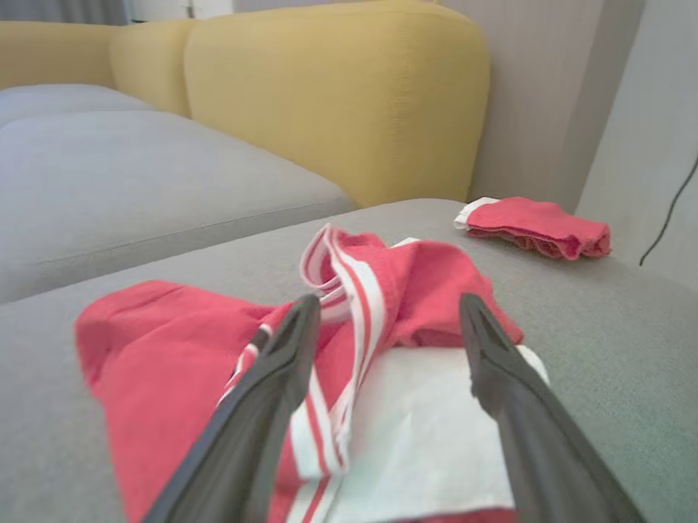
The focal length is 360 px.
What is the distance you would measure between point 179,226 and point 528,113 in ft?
2.377

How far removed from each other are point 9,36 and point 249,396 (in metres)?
2.833

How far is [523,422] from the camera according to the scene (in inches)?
2.40

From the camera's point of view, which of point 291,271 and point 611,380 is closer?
point 611,380

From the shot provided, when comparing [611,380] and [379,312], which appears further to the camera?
[611,380]

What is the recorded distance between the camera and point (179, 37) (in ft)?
4.597

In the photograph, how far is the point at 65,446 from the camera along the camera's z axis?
180mm

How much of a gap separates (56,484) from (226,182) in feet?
1.767

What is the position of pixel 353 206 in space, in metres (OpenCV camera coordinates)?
(0.012, -0.113, 0.743)

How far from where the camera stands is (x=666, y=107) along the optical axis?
65.3 centimetres

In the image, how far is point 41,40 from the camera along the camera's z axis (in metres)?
2.021

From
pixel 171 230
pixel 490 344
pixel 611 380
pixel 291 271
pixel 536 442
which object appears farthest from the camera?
pixel 171 230

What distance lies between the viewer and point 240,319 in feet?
0.720

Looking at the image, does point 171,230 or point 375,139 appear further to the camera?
point 375,139

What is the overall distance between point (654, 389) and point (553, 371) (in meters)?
0.081

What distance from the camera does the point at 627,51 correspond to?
0.672m

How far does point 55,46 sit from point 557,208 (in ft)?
8.889

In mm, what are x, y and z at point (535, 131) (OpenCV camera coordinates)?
(410, -287, 748)

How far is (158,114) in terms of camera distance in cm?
124.9

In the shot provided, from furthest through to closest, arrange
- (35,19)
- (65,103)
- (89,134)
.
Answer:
1. (35,19)
2. (65,103)
3. (89,134)

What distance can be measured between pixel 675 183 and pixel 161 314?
36.95 inches

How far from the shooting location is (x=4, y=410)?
0.649ft

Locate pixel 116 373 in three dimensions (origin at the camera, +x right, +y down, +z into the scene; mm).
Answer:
(-123, 60, 196)
